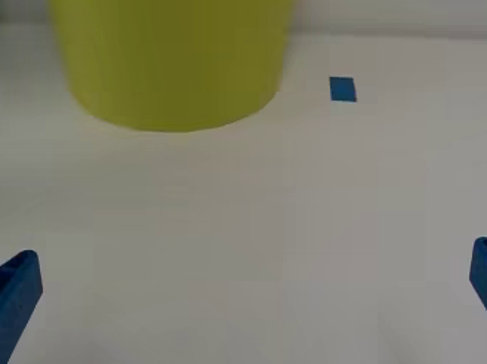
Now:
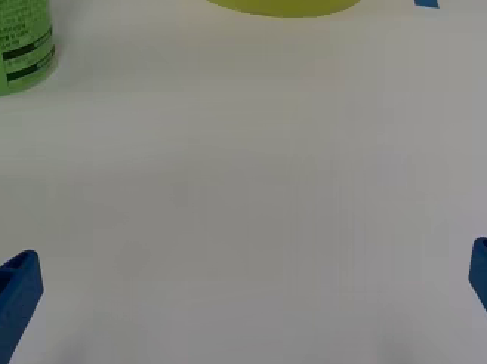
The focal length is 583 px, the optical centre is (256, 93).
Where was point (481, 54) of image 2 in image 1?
[403, 153]
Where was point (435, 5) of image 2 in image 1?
[353, 98]
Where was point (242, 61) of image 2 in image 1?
[130, 196]
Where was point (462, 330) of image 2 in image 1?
out of view
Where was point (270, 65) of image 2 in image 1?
[162, 199]
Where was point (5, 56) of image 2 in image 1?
out of view
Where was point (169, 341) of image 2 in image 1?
out of view
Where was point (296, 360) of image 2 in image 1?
out of view
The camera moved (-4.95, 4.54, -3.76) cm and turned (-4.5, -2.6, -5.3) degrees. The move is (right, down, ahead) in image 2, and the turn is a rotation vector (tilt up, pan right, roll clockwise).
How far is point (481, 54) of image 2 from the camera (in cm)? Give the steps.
Same point in image 1: (403, 153)
Lens distortion: small
Without the rotation = (403, 153) rotated by (4.5, 2.6, 5.3) degrees = (426, 122)
Parallax in y = 122 - 54 = 68 px
Pixels from centre = 122 - 93 = 29 px
Depth = (focal length * move down - pixels from centre * move ahead) / parallax = (583 * 4.54 - 29 * (-3.76)) / 68 = (2646.82 - (-109.04)) / 68 = 2755.86 / 68 = 40.5 cm
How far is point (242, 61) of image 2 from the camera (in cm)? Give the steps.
Same point in image 1: (130, 196)
Lens distortion: small
Without the rotation = (130, 196) rotated by (4.5, 2.6, 5.3) degrees = (152, 138)
Parallax in x = 152 - 242 = -90 px
Pixels from centre = 152 - 256 = -104 px
Depth = (focal length * move right - pixels from centre * move ahead) / parallax = (583 * (-4.95) - (-104) * (-3.76)) / (-90) = (-2885.85 - 391.04) / (-90) = -3276.89 / (-90) = 36.4 cm
